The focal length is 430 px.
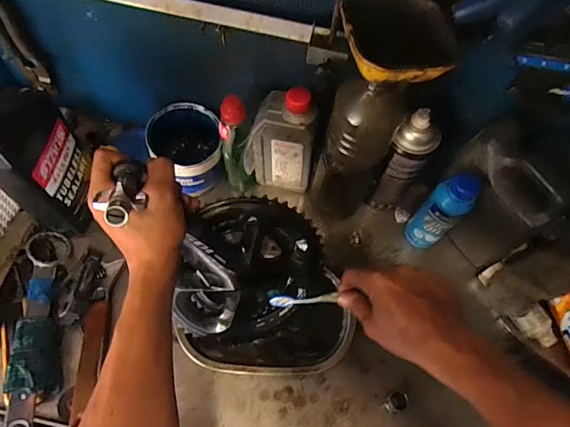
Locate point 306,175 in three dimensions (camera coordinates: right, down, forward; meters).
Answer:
(0.030, -0.053, 0.603)

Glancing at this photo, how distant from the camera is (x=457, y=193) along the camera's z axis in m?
0.497

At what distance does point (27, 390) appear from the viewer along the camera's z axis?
1.552 ft

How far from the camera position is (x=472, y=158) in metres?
0.517

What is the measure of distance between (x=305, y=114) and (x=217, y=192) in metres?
0.200

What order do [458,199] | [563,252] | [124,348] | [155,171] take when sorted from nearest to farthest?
[124,348], [155,171], [458,199], [563,252]

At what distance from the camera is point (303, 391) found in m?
0.520

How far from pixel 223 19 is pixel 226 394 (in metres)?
0.426

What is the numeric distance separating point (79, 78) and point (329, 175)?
0.388m

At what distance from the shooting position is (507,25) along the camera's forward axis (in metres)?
0.316

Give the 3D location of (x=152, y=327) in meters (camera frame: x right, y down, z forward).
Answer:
(-0.112, 0.096, 0.361)

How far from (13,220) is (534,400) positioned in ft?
2.145

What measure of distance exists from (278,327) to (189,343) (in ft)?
0.360

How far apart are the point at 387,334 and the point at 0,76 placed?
2.084ft

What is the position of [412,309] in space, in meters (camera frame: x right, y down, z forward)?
(0.119, 0.090, 0.401)

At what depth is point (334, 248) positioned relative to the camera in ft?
2.027

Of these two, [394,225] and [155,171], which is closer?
[155,171]

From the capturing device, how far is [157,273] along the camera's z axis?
0.381 metres

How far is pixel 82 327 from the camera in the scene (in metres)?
0.533

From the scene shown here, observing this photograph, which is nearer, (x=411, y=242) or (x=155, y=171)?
(x=155, y=171)

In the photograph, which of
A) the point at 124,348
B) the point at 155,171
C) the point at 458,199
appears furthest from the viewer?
the point at 458,199

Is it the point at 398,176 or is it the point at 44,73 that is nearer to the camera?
the point at 398,176

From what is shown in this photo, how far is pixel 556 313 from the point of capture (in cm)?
55.6
